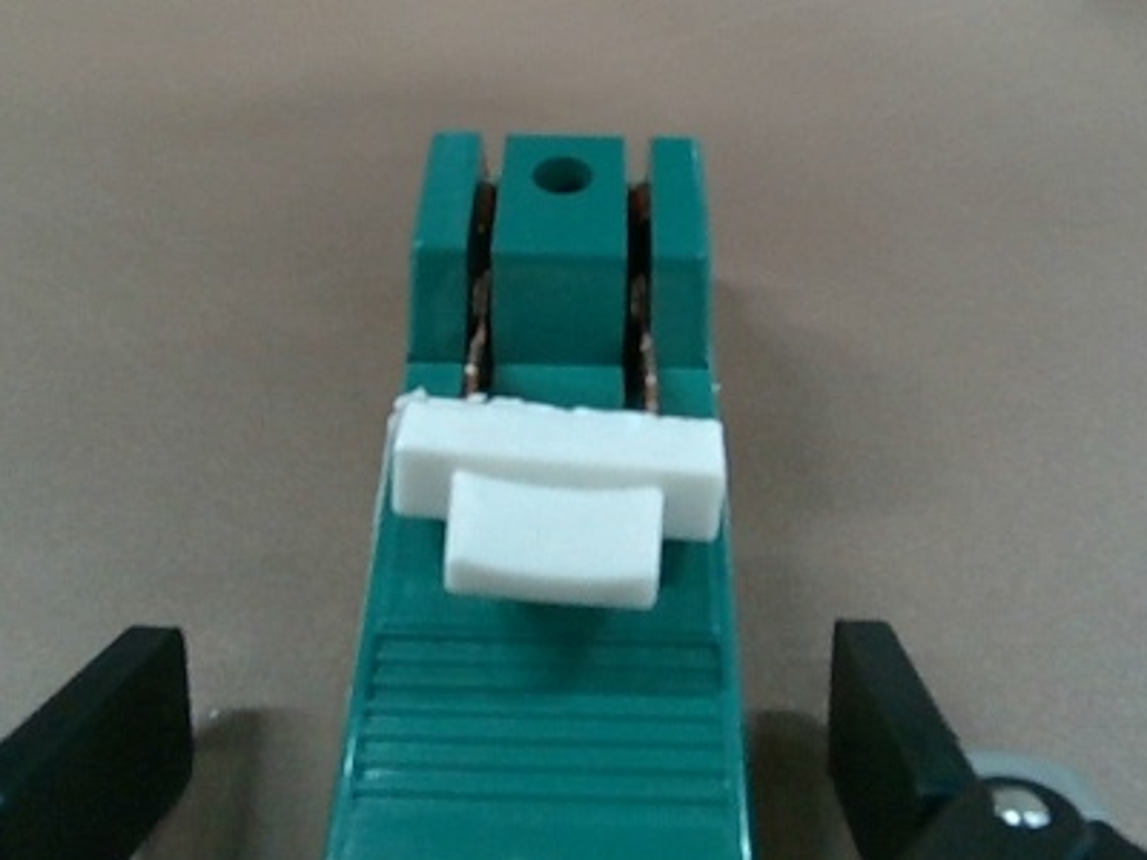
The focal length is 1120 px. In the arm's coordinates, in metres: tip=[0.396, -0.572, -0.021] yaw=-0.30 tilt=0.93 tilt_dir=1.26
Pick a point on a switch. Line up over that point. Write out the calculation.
Switch: at (554, 700)
Going straight down, the gripper lands at: (509, 687)
Error right in the image ≈ 0.007 m
Error up in the image ≈ -0.024 m
Image right, in the arm's axes = (cos(yaw), sin(yaw)) = (cos(-0.30), sin(-0.30)) = (0.955, -0.296)
Image up, in the arm's axes = (-sin(yaw), cos(yaw)) = (0.296, 0.955)
Move = error right · image right + error up · image up = 0.007 · (0.955, -0.296) + (-0.024) · (0.296, 0.955) = (0.000, -0.025) m
New position = tip + move = (0.396, -0.572) + (0.000, -0.025) = (0.396, -0.597) m
Length of the move = √(0.000² + (-0.025)²) = 0.025 m
Lined up already (within 0.02 m)? 0.025 ≥ 0.02, so no
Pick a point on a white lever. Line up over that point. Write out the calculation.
White lever: at (557, 497)
Going straight down, the gripper lands at: (509, 687)
Error right in the image ≈ 0.007 m
Error up in the image ≈ -0.007 m, after correcting for the viewing angle (in raw pixels, the point is above the landing spot)
Image right, in the arm's axes = (cos(yaw), sin(yaw)) = (cos(-0.30), sin(-0.30)) = (0.955, -0.296)
Image up, in the arm's axes = (-sin(yaw), cos(yaw)) = (0.296, 0.955)
Move = error right · image right + error up · image up = 0.007 · (0.955, -0.296) + (-0.007) · (0.296, 0.955) = (0.005, -0.009) m
New position = tip + move = (0.396, -0.572) + (0.005, -0.009) = (0.401, -0.581) m
Length of the move = √(0.005² + (-0.009)²) = 0.010 m
Lined up already (within 0.02 m)? 0.010 < 0.02, so yes
